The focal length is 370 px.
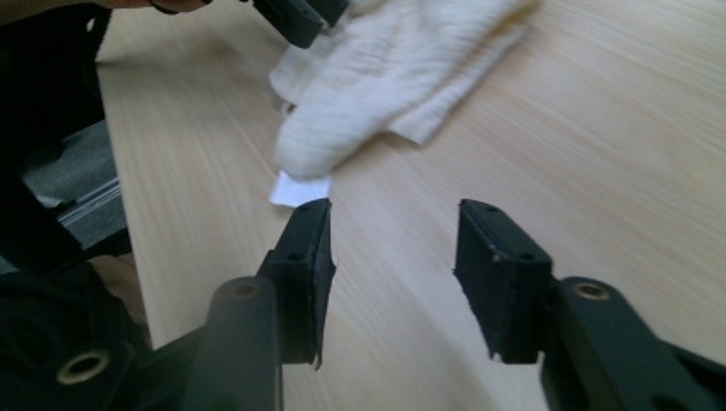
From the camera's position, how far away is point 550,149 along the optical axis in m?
0.185

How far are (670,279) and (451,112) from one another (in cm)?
12.9

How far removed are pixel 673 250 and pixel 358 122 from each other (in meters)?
0.150

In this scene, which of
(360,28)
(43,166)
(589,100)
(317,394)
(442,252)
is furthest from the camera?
(43,166)

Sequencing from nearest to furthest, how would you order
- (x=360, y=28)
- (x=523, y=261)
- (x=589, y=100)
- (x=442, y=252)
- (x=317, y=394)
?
(x=523, y=261) → (x=317, y=394) → (x=442, y=252) → (x=589, y=100) → (x=360, y=28)

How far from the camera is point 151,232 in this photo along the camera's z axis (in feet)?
0.681

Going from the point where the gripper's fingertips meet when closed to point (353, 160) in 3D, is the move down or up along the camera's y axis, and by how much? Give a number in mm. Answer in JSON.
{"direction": "up", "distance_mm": 32}

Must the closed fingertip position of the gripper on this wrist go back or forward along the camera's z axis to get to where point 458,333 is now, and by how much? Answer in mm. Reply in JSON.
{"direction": "forward", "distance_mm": 31}

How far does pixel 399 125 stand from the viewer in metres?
0.209

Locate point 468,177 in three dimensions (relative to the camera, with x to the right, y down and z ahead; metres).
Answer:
(0.053, -0.014, 0.185)

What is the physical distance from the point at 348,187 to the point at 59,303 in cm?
23.1

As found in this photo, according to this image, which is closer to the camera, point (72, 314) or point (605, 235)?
point (605, 235)

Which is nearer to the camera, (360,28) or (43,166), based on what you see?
(360,28)

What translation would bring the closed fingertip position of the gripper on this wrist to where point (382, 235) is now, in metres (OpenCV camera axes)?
(0.001, 0.008, 0.063)

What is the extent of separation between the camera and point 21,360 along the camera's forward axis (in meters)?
0.233

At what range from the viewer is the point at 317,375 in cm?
14.4

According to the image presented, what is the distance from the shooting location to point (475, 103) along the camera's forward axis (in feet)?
0.706

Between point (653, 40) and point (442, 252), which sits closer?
point (442, 252)

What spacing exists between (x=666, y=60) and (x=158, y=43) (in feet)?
1.306

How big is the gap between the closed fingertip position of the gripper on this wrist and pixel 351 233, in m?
0.069

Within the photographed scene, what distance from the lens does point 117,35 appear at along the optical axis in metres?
0.386

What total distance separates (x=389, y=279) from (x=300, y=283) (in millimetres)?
93

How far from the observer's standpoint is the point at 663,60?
20.5 cm

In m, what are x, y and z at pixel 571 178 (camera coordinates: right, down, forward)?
(0.098, -0.012, 0.173)

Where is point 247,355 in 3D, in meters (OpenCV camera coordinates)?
(-0.017, 0.022, 0.054)

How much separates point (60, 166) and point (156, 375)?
5.846ft

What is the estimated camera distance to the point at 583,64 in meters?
0.216
